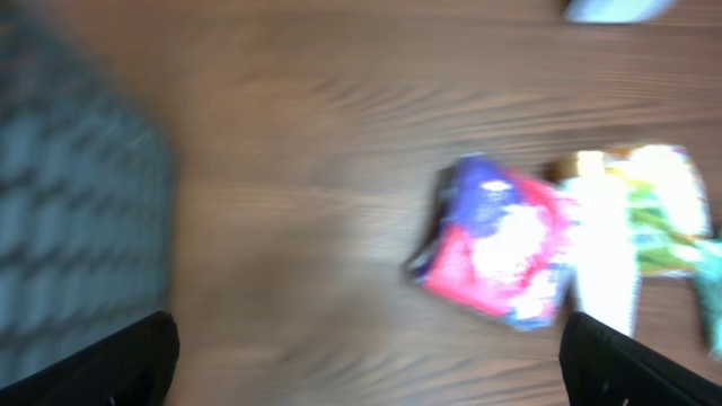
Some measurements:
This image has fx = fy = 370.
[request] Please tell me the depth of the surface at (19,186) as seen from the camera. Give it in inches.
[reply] Roughly 6.3 inches.
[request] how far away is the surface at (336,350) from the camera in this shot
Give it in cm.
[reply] The surface at (336,350) sits about 36.4 centimetres away.
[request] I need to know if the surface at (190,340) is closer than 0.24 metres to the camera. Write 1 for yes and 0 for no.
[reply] 0
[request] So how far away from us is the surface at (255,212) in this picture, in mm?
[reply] I'd say 381 millimetres.
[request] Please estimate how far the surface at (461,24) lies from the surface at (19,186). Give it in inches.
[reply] About 16.6 inches.
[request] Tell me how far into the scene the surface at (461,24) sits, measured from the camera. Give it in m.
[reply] Approximately 0.420 metres.
